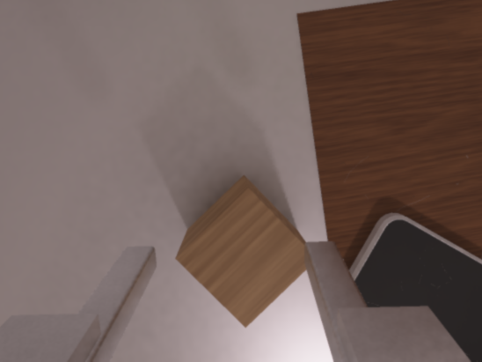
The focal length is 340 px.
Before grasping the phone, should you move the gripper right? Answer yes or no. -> yes
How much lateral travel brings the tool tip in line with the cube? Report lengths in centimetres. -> 0.5 to the right
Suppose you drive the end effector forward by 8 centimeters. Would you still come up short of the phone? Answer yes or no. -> no
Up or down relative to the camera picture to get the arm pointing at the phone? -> down
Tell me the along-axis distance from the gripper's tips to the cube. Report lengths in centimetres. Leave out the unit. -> 1.0
